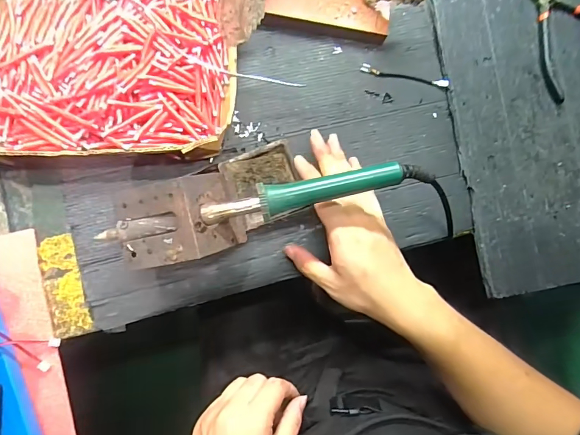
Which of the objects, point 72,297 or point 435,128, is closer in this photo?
point 72,297

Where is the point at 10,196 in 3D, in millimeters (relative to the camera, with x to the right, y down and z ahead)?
(-262, -20, 378)

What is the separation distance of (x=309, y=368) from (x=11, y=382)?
0.30 meters

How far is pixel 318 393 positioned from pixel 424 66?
0.39 metres

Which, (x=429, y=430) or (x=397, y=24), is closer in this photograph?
(x=429, y=430)

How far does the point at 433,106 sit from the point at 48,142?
389mm

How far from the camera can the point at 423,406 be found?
0.43 metres

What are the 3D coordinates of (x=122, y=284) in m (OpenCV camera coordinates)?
(-0.158, 0.064, 0.381)

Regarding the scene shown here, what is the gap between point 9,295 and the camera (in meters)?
0.37

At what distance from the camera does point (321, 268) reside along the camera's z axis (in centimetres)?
37.7

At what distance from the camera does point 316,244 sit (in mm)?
416

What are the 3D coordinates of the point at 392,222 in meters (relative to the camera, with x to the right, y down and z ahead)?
(0.110, 0.006, 0.432)

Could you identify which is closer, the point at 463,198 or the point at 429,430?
the point at 429,430

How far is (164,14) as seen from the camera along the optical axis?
39.2 centimetres

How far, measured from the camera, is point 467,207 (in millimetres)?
443

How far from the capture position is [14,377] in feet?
1.15

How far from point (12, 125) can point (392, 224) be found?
37.6 centimetres

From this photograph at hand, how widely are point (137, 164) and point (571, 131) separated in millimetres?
487

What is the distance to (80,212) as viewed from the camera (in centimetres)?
38.6

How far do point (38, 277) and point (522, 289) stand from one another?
492 mm

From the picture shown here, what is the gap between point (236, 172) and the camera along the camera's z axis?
15.36 inches
